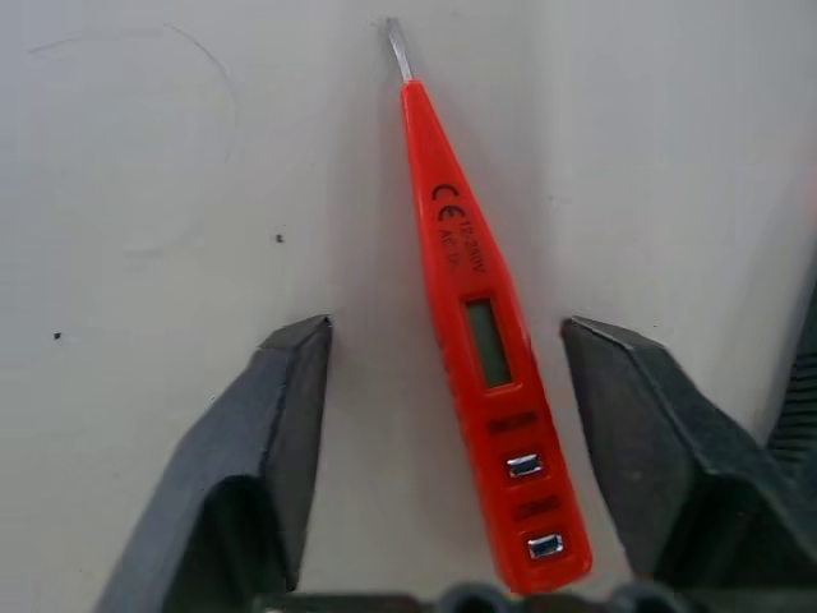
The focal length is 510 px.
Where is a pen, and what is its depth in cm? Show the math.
Pixel: (475, 330)
Edge pixels: (432, 314), (513, 293)
Apparent span = sqrt((513 - 432)^2 + (314 - 293)^2) = 84 px
Physical span ≈ 1.6 cm
Depth = focal length * physical span / apparent span = 510 * 1.6 / 84 = 9.7 cm
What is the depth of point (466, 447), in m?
0.096
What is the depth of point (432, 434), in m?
0.104
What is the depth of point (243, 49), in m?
0.104
